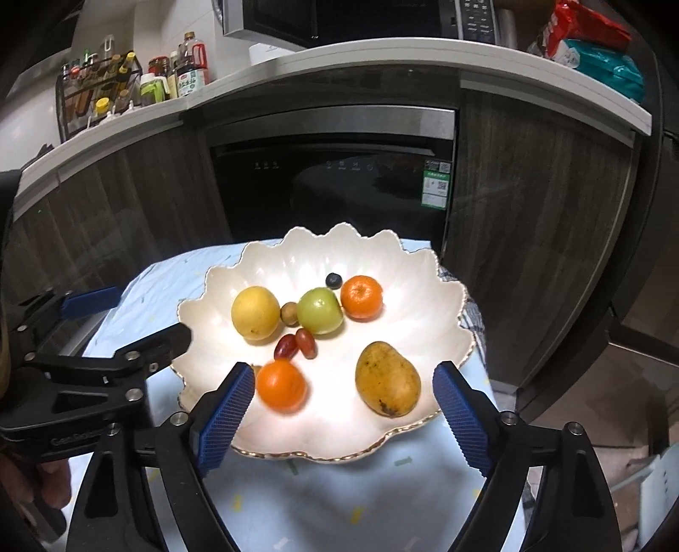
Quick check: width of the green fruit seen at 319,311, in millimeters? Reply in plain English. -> The true width of the green fruit seen at 319,311 is 45 millimeters.
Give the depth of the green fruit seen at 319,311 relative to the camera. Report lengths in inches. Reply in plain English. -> Relative to the camera, the green fruit seen at 319,311 sits at a depth of 10.0 inches.
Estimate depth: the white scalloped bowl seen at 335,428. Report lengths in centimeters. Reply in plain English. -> In this image, the depth of the white scalloped bowl seen at 335,428 is roughly 19.7 centimeters.
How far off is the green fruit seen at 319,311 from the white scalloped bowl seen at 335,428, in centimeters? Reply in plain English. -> From the white scalloped bowl seen at 335,428 to the green fruit seen at 319,311 it is 11.2 centimeters.
